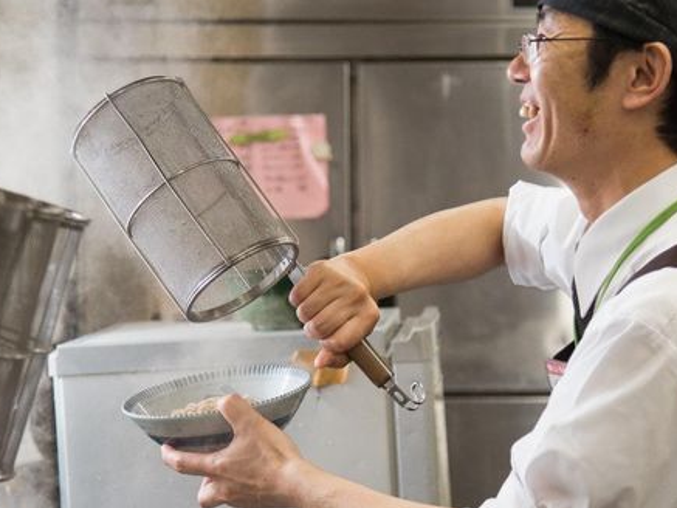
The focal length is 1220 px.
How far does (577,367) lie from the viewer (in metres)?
1.20

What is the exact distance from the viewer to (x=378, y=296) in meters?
1.68

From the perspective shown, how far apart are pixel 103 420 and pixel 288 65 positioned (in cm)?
204

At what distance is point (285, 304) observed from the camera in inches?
77.2

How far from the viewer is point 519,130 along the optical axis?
3732 millimetres

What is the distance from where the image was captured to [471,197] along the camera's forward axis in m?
3.78

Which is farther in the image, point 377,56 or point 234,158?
point 377,56

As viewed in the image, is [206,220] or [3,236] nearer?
[3,236]

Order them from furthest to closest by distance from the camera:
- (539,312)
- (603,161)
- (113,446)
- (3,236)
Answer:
1. (539,312)
2. (113,446)
3. (603,161)
4. (3,236)

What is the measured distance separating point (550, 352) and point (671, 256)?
2.56 meters

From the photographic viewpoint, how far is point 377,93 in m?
3.80

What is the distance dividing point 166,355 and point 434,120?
1.98m

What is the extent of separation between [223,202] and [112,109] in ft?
0.49

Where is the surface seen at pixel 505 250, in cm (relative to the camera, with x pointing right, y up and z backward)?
(25, 1, -183)

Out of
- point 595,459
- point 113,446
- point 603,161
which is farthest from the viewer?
point 113,446

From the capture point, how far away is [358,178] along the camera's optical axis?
382 centimetres

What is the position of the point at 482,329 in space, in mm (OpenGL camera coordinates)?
(448, -234, -3766)

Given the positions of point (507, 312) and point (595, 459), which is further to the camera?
point (507, 312)

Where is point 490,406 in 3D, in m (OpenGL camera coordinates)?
(0.47, -0.47, -3.75)

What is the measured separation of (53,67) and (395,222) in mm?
1103

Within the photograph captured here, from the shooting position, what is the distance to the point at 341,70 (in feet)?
12.5

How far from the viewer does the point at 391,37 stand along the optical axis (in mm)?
3776

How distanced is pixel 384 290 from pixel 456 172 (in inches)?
85.3
